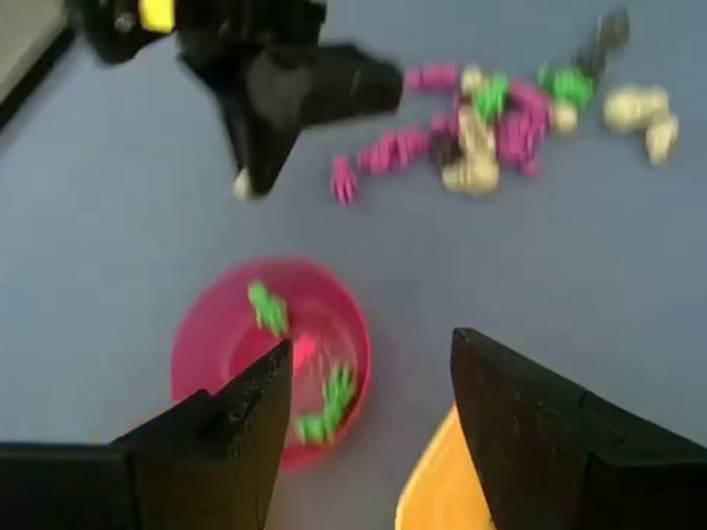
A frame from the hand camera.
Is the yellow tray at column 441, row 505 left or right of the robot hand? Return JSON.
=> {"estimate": "right"}
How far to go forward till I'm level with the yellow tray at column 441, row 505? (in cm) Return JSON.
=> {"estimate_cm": 8.3}
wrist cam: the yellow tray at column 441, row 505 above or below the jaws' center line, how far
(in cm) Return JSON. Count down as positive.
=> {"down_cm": 13.3}
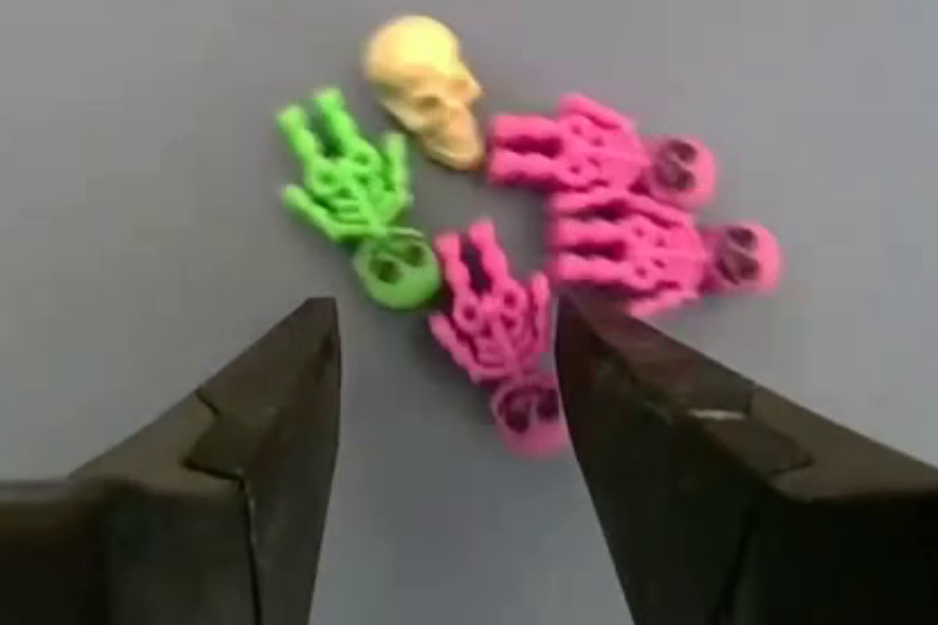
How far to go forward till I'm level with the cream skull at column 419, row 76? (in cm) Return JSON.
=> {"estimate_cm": 1.7}
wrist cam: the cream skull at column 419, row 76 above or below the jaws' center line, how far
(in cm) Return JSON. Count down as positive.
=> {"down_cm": -3.6}
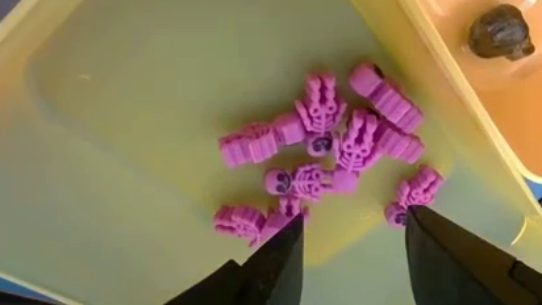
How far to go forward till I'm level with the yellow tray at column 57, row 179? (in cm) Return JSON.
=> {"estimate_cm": 5.9}
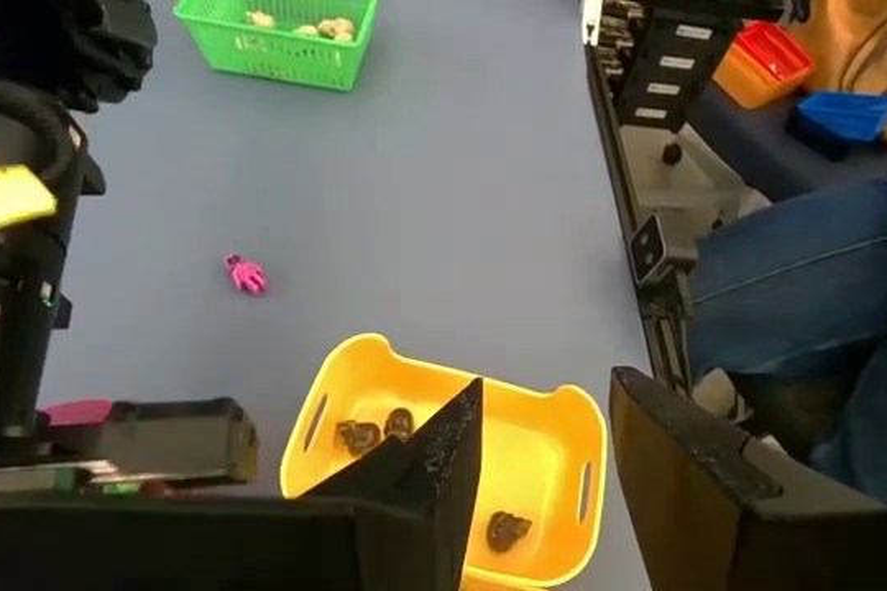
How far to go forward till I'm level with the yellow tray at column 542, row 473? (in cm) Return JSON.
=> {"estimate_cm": 16.8}
